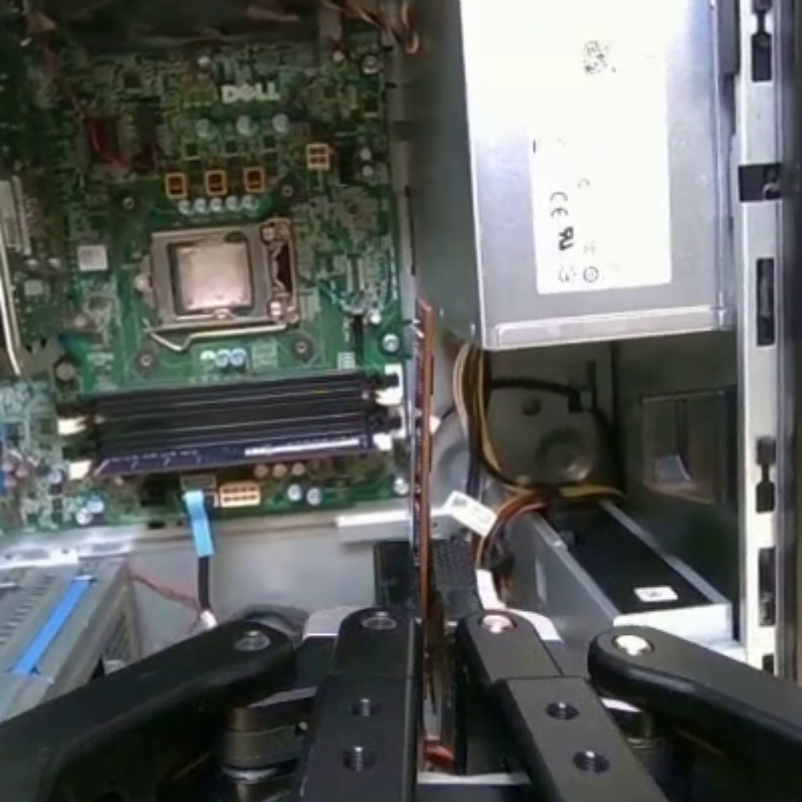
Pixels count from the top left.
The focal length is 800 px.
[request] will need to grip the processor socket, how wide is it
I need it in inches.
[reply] 1.8
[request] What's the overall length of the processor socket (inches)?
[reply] 2.6
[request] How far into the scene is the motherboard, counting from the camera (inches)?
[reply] 14.7
